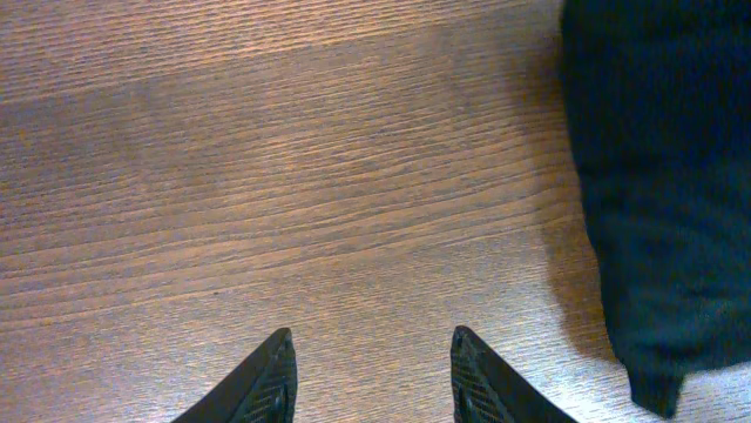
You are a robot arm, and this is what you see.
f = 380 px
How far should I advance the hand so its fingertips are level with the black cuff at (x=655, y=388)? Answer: Roughly 5.1cm.
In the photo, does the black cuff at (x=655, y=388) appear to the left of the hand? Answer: Nope
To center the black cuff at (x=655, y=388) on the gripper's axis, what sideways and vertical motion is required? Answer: Right 13.1cm / down 7.8cm.
